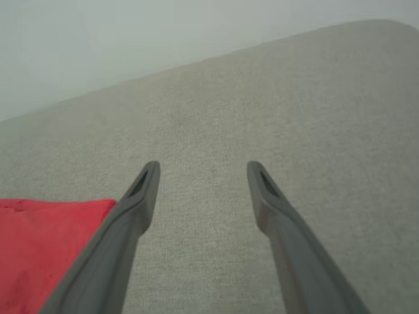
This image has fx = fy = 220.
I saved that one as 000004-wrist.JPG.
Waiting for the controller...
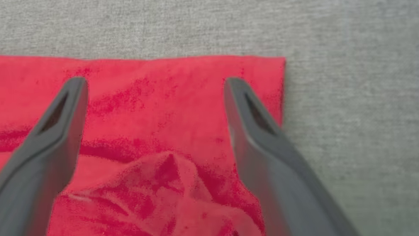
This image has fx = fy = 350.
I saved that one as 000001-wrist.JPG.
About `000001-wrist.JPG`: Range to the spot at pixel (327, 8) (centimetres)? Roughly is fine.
Around 16 centimetres.
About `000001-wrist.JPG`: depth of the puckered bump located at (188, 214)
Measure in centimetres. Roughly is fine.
Around 13 centimetres.
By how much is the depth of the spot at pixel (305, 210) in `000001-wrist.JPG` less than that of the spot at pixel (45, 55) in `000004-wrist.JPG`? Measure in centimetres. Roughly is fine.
51 centimetres.
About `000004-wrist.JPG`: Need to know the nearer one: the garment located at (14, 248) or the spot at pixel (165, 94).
The garment located at (14, 248).
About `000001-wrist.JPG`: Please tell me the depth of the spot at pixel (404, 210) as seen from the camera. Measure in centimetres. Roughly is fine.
Around 13 centimetres.
